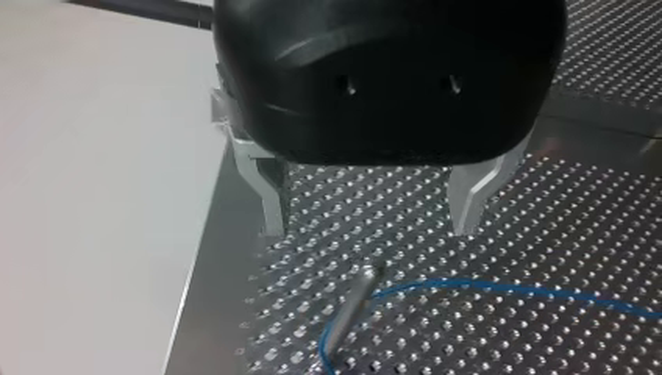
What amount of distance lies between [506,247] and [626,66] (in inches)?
15.87

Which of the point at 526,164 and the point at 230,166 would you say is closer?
the point at 230,166

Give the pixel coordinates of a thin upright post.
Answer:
[352,307]

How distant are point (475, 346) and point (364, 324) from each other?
3.68 inches

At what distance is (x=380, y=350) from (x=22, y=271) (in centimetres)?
28.3

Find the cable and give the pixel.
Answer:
(498, 288)

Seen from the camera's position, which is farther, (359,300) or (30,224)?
(30,224)

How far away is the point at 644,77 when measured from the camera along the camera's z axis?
0.662 metres

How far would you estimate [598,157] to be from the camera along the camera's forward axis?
1.805 ft

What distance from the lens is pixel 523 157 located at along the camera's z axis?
52.8cm

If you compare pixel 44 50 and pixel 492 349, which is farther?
pixel 44 50

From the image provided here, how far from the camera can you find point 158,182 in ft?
1.433

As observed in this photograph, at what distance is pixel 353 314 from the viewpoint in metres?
0.272

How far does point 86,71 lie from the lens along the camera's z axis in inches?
20.09

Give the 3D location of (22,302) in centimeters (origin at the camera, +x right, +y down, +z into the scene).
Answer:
(-23.2, 7.4, 35.1)

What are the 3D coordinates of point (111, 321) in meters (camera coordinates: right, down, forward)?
(-0.166, 0.088, 0.352)

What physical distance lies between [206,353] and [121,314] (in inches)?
2.82

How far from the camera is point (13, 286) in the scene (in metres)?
0.357

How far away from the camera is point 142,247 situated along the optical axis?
0.392 m
